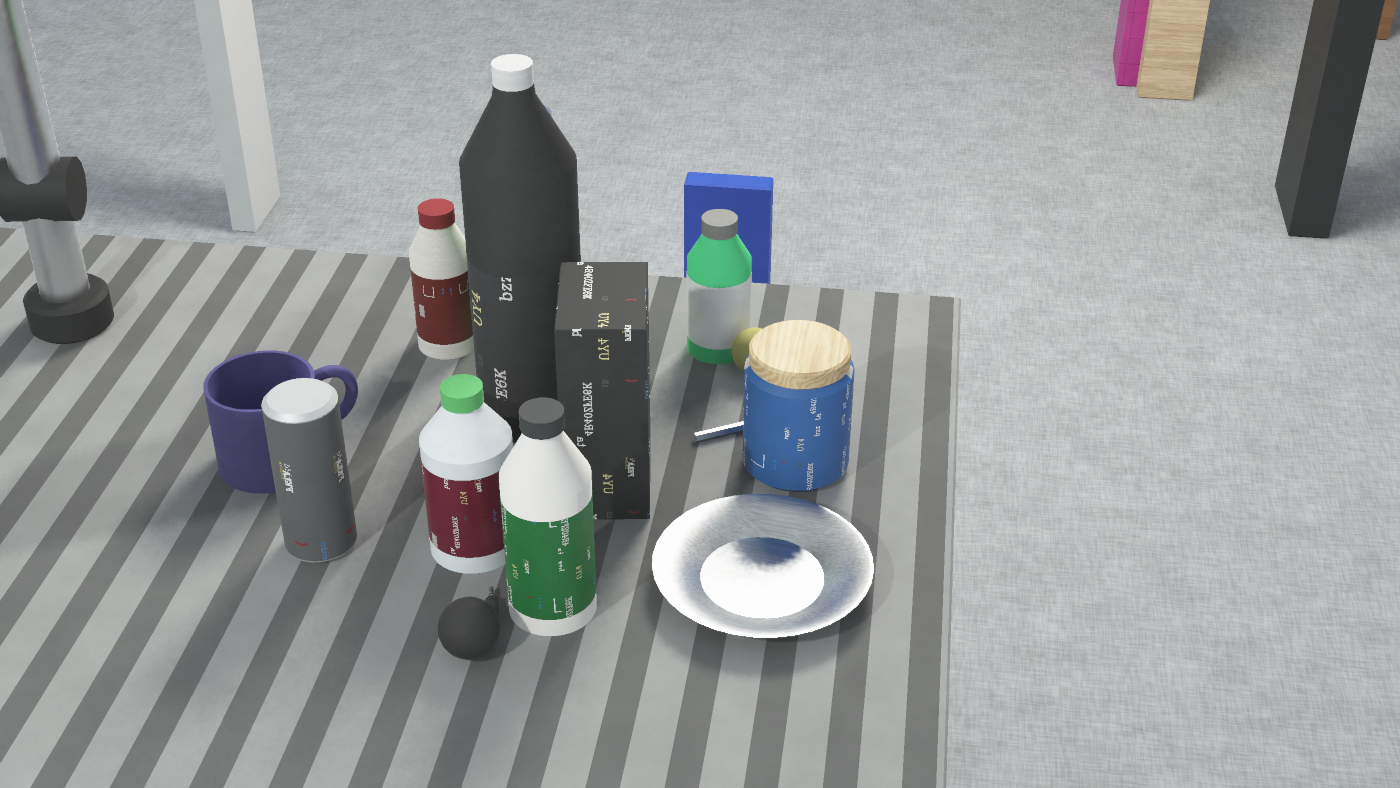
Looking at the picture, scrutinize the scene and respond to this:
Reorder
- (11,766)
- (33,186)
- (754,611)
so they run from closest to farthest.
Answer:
(11,766) → (754,611) → (33,186)

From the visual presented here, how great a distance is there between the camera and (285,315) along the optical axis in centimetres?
159.2

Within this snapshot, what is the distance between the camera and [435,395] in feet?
4.890

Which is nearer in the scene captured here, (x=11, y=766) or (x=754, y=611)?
(x=11, y=766)

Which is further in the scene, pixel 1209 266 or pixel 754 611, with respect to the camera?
pixel 1209 266

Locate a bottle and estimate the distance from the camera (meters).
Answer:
[517,238], 1.327 meters

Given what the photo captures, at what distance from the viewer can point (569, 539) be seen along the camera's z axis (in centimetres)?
120.5

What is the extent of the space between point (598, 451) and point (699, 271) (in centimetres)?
23.2

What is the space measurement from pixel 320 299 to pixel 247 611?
1.381ft

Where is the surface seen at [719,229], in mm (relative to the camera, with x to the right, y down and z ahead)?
(16, -135, 1469)

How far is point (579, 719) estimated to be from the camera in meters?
1.183

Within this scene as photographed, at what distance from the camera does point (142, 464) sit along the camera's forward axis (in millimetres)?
1411

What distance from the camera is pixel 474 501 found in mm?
1267

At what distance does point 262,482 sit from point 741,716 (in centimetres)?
43.6

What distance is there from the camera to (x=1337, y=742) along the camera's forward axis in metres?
2.125

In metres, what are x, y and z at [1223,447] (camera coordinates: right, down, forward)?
(0.765, 0.078, 2.610)

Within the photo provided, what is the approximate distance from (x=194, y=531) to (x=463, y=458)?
9.55 inches

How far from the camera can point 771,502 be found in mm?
1348
